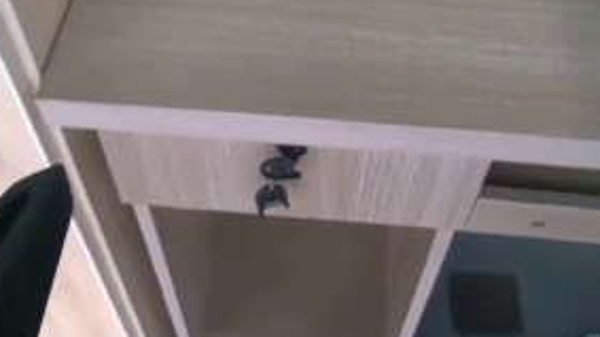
Roughly how far is the open shelf at x=295, y=278 from the spot at pixel x=357, y=119 in the actual scene (cm)? Digits only. Answer: 63.2
Looking at this photo, what's the depth of the open shelf at x=295, y=278 (cm)? Digits only. Answer: 107.1
The spot at pixel x=357, y=119 — depth (cm)? Digits only. Answer: 47.3
Estimate the true distance between the spot at pixel x=469, y=160 and the spot at pixel x=437, y=71. Measure in cm. Digits only. Answer: 6.9
What's the depth to the spot at pixel x=227, y=225 (cm)? Digits only. Answer: 111.6
Tell me how far into the scene the spot at pixel x=469, y=160 sits, measured from the camera. Measure in cm. Digits only. Answer: 51.9
What's the distance to the spot at pixel x=272, y=132 from the camera position (cm)? Digits only. Answer: 48.2
